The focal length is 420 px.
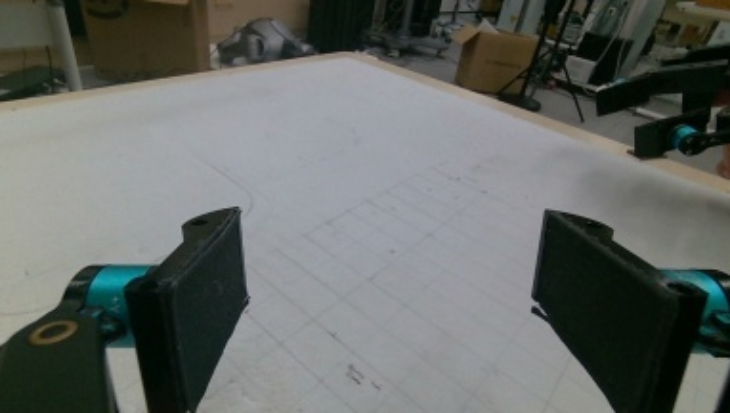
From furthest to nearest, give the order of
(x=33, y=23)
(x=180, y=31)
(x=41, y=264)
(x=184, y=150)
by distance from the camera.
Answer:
(x=180, y=31) > (x=33, y=23) > (x=184, y=150) > (x=41, y=264)

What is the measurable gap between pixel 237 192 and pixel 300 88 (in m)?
0.22

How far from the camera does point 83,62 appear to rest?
2.04 meters

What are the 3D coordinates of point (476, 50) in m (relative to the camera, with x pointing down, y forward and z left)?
(-1.000, 2.705, -0.715)

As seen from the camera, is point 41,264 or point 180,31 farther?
point 180,31

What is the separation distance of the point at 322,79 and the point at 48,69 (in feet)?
6.66

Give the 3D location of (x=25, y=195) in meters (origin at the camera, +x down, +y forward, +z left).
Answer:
(-0.006, 0.229, 0.195)

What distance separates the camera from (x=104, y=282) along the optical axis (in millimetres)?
75

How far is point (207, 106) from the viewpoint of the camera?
37.3 cm

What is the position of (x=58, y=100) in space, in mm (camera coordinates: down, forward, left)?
(-90, 340, 260)

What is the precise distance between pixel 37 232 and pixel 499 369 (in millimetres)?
236

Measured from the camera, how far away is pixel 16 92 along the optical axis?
1.71 metres

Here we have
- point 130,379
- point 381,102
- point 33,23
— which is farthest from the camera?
point 33,23

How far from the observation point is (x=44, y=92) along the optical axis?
1.78 metres

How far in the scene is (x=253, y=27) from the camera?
2.43 m

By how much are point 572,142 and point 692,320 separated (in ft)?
1.35

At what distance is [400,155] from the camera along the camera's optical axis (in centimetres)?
34.5

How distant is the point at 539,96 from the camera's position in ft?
9.55

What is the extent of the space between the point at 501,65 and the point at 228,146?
2757 millimetres

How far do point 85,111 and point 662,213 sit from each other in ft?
1.53

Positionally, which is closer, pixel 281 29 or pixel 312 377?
pixel 312 377

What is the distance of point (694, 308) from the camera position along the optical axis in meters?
0.06

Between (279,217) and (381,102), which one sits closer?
(279,217)
